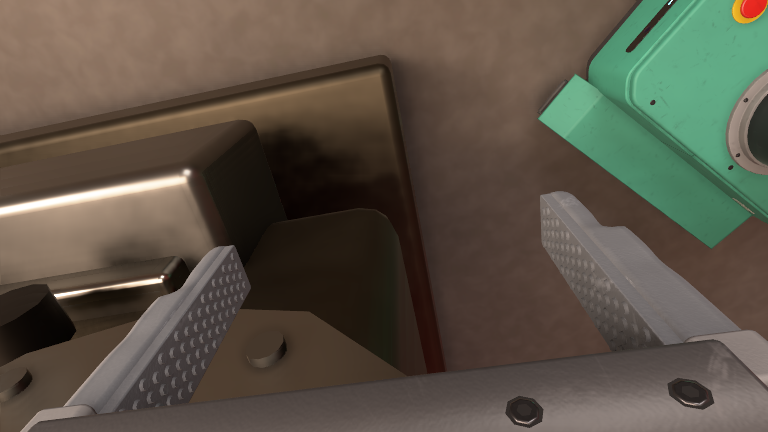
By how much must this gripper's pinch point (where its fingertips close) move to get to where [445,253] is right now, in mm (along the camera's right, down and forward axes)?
(158, 87, 916)

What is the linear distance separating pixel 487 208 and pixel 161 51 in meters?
0.800

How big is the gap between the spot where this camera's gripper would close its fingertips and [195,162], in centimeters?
35.8

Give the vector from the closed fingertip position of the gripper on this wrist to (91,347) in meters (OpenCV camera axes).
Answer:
(-0.213, 0.085, 0.147)

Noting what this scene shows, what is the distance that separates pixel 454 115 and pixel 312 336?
0.739m

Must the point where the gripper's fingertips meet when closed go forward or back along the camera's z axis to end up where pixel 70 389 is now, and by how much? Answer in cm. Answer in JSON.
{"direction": "forward", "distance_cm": 11.0}

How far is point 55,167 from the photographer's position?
0.549 meters

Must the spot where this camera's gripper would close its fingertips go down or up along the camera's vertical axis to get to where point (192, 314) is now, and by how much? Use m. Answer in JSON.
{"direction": "down", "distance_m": 0.018}

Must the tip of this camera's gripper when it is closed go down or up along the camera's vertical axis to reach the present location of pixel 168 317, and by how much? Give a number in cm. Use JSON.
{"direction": "down", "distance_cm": 1.8}

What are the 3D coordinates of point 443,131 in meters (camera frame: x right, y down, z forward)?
(0.133, -0.189, 0.925)

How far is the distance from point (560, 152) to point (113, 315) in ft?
2.921

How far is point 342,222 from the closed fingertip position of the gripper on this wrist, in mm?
402

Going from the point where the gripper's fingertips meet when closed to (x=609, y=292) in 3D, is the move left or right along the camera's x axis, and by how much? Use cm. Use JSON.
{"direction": "right", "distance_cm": 5.2}

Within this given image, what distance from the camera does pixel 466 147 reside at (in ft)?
3.086

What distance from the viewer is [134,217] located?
17.62 inches

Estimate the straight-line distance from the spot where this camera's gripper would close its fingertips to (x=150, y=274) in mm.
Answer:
385

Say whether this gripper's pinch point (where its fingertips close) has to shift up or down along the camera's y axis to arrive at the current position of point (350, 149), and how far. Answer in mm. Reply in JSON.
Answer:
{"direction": "up", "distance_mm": 133}

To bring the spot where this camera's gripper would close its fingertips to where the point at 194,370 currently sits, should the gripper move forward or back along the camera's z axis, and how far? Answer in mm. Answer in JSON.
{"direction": "back", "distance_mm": 36}

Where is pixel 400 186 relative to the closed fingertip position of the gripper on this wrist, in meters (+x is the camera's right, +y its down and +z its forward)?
(0.031, -0.067, 0.640)

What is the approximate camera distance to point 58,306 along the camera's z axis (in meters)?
0.401
